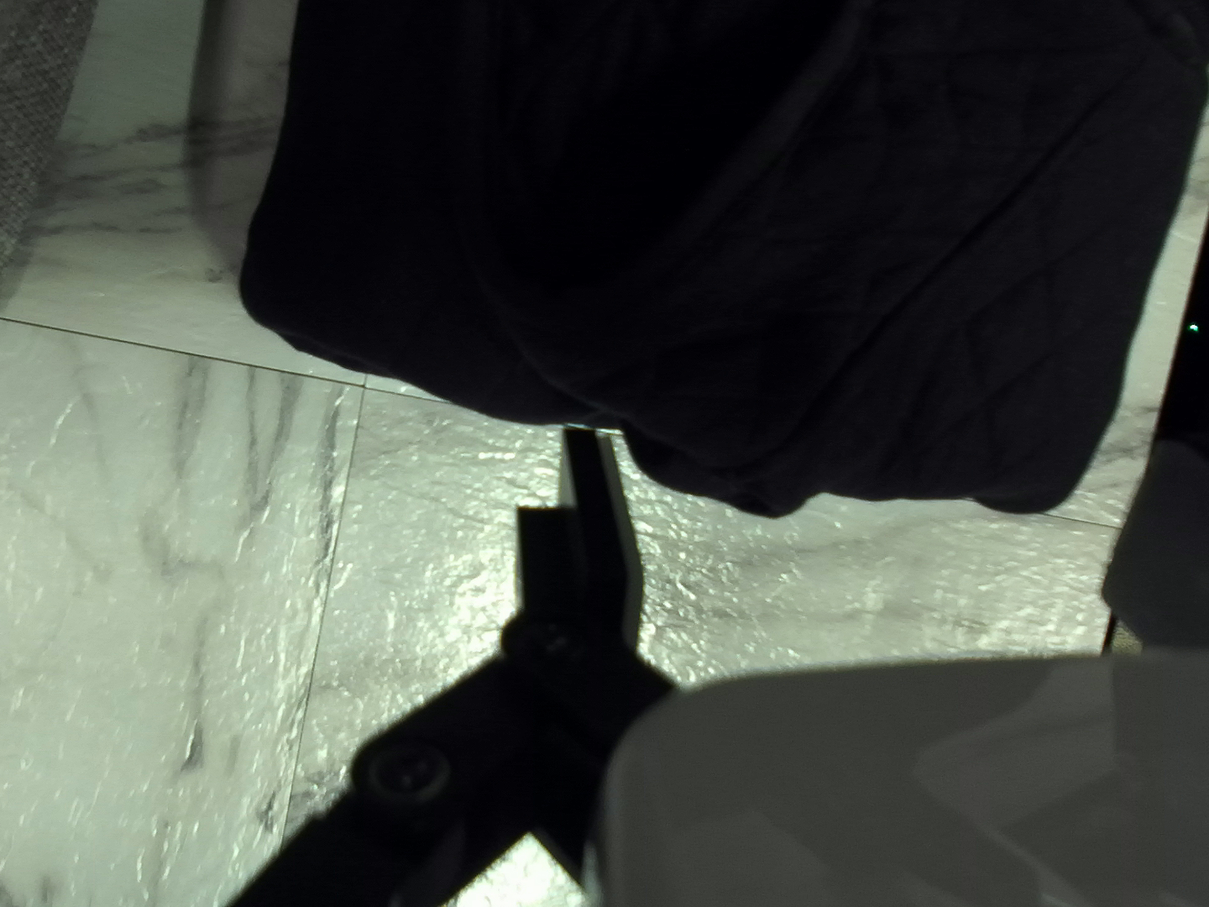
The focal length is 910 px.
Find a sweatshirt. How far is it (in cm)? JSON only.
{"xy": [747, 252], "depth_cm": 17.8}
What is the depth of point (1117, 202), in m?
0.206
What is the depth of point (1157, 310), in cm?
35.1
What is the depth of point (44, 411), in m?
0.232
